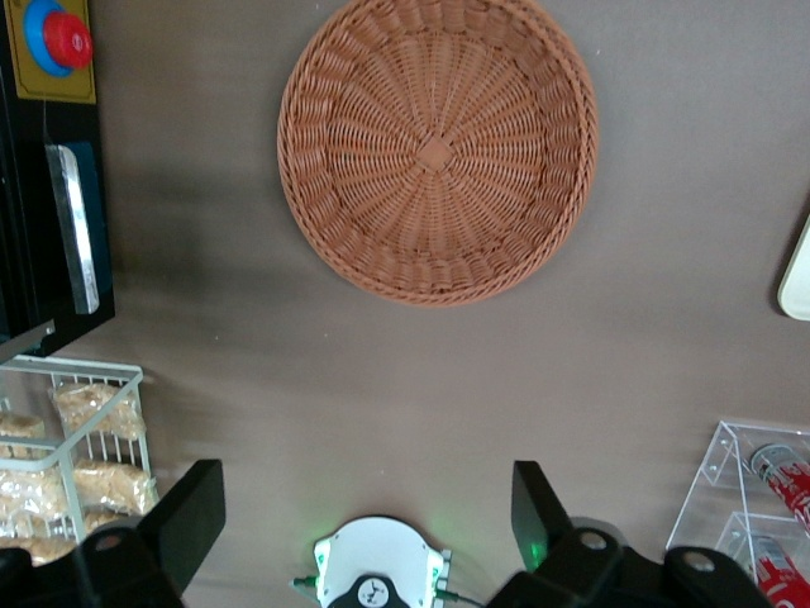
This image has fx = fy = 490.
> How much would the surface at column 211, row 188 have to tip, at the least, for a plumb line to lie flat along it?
~90 degrees
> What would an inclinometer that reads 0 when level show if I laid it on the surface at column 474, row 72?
~1 degree
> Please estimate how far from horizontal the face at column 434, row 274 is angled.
~56 degrees
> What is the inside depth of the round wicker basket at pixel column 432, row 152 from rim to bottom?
~5 cm
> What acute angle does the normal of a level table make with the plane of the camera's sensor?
~68 degrees
